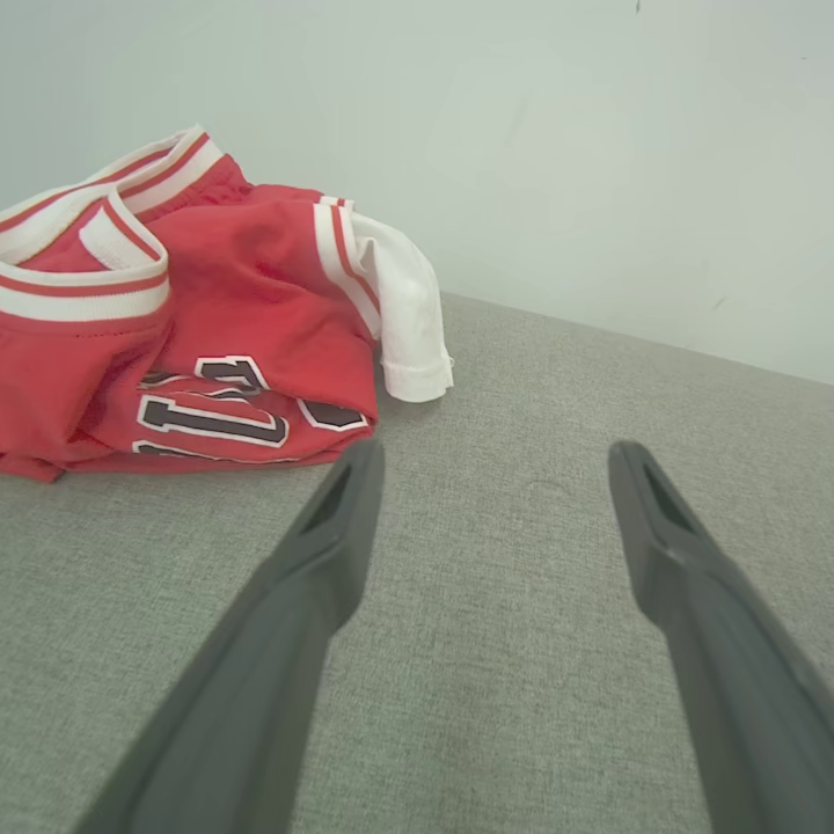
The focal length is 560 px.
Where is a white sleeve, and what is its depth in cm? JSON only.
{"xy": [389, 258], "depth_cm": 25.7}
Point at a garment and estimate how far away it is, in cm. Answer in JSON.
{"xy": [132, 326], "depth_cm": 19.2}
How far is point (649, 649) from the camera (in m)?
0.21
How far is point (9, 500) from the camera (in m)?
0.22
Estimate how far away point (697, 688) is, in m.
0.07
